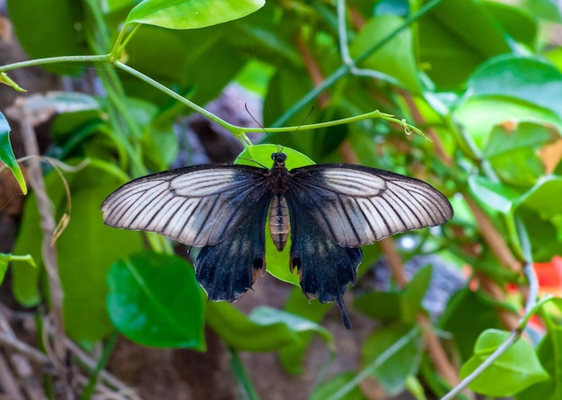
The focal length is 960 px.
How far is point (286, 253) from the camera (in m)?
0.33
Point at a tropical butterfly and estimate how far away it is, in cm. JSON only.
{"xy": [290, 210], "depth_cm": 33.8}
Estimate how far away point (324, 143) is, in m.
0.47
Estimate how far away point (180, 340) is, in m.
0.38
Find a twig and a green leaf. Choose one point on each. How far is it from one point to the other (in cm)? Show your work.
Twig: pixel (46, 226), depth ≈ 41.0 cm
Green leaf: pixel (75, 249), depth ≈ 43.9 cm
Difference in the image plane ≈ 1.3 cm
Depth difference = 43.9 − 41.0 = 2.9 cm
Straight-line distance = √(difference in the image plane² + depth difference²) = √(1.3² + 2.9²) = 3.2 cm
